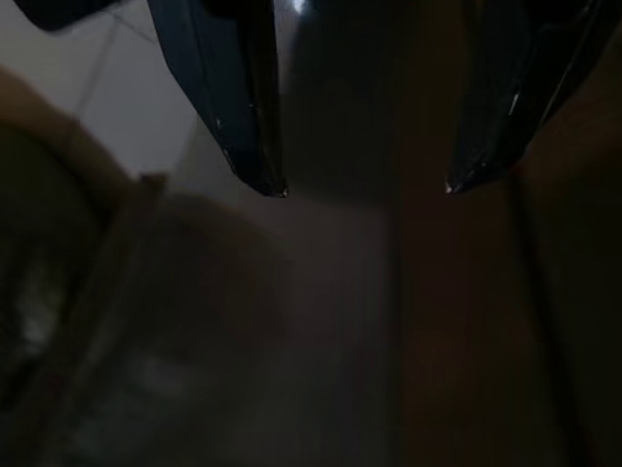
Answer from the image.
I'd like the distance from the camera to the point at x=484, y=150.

The z-distance from the camera to the point at x=484, y=150 is 9.6 cm.

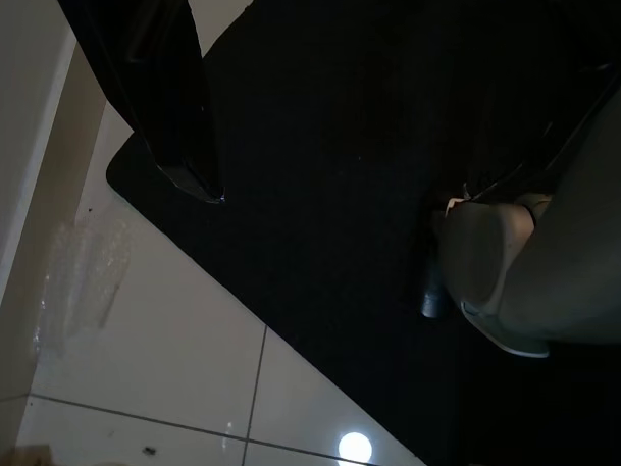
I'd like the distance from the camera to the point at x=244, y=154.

The z-distance from the camera to the point at x=244, y=154 is 58.5 cm.

